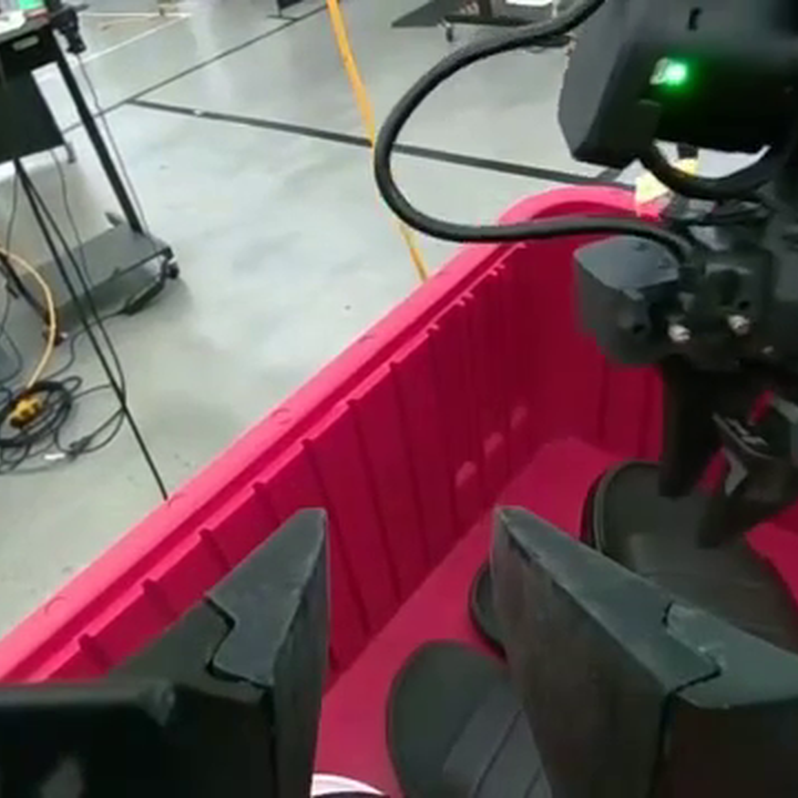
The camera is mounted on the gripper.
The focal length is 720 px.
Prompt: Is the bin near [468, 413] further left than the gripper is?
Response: No.

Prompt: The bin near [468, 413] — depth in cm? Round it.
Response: ~45 cm.

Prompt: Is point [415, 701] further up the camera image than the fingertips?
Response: No.

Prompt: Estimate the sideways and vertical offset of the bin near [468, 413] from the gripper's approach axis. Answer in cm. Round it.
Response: Right 7 cm; down 10 cm.

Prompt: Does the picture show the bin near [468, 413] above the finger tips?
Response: Yes.

